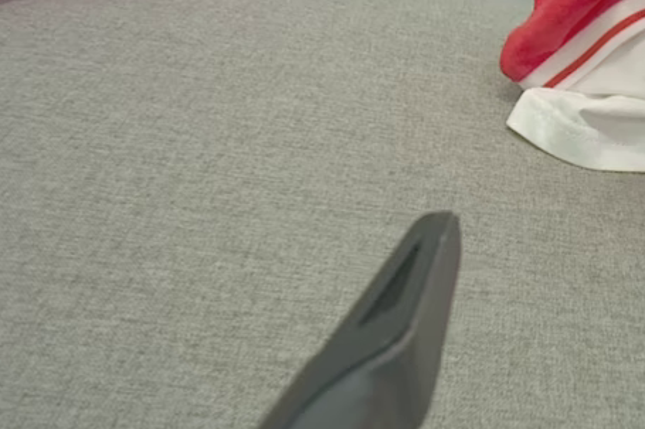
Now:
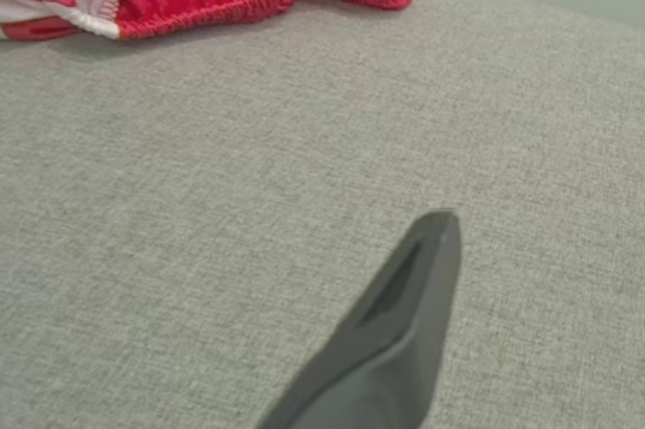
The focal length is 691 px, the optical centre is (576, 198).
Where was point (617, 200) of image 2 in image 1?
[392, 139]
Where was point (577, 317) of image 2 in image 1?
[339, 250]
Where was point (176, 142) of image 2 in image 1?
out of view
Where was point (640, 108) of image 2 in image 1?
[425, 54]
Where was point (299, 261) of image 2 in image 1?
[34, 223]
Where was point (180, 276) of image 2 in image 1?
out of view
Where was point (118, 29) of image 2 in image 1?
out of view
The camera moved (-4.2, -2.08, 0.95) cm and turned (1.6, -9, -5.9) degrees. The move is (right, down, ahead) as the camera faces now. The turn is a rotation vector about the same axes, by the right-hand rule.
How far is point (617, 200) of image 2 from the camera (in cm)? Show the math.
Same point in image 1: (392, 139)
Lens distortion: small
With the camera's turn undone = (392, 139) rotated by (-1.6, 9, 5.9) degrees = (510, 147)
Parallax in x = 510 - 617 = -107 px
Pixels from centre = 510 - 576 = -66 px
Depth = (focal length · move right - pixels from centre · move ahead) / parallax = (691 · (-4.2) - (-66) · 0.95) / (-107) = (-2902.2 - (-62.7)) / (-107) = -2839.5 / (-107) = 26.5 cm
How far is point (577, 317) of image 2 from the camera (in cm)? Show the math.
Same point in image 1: (339, 250)
Lens distortion: small
With the camera's turn undone = (339, 250) rotated by (-1.6, 9, 5.9) degrees = (450, 249)
Parallax in x = 450 - 577 = -127 px
Pixels from centre = 450 - 576 = -126 px
Depth = (focal length · move right - pixels from centre · move ahead) / parallax = (691 · (-4.2) - (-126) · 0.95) / (-127) = (-2902.2 - (-119.7)) / (-127) = -2782.5 / (-127) = 21.9 cm
